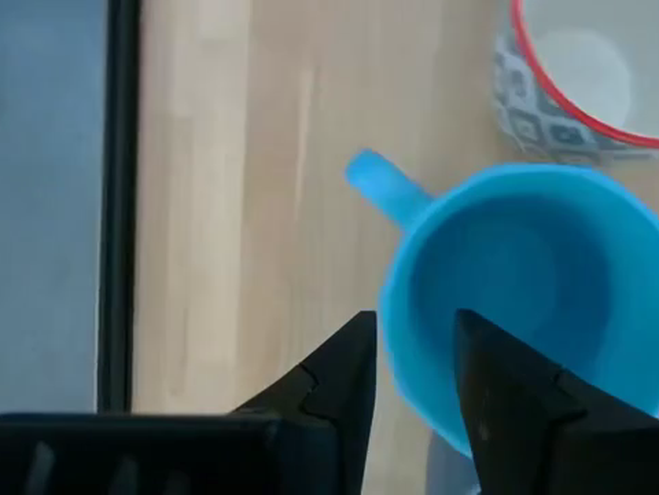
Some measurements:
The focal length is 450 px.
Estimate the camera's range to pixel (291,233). 38.7 cm.
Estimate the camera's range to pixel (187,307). 41.0 cm.
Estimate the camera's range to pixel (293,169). 38.4 cm.
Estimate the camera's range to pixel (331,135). 37.6 cm.
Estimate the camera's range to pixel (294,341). 39.0 cm.
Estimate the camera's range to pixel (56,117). 144.8 cm.
